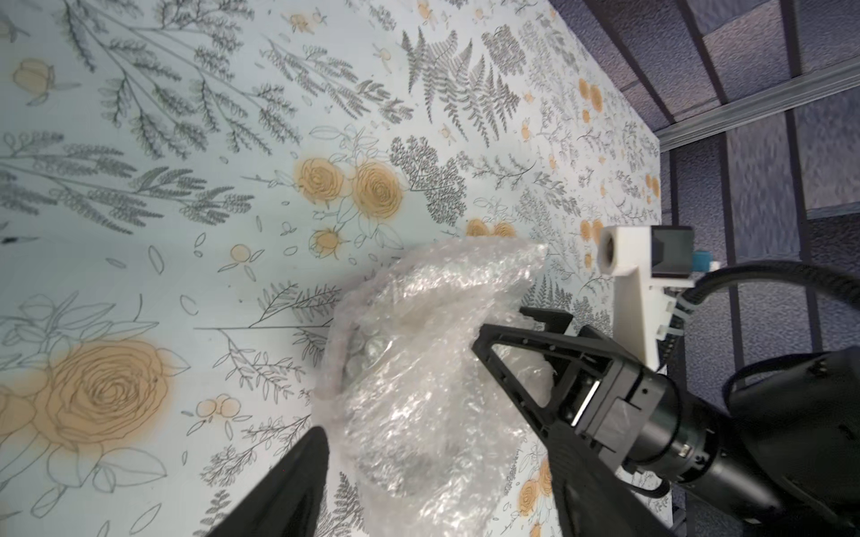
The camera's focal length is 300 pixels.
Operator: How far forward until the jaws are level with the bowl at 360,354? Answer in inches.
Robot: 1.8 inches
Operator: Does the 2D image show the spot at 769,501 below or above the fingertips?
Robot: below
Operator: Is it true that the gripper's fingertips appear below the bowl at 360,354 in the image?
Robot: yes
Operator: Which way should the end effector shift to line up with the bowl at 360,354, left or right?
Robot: left
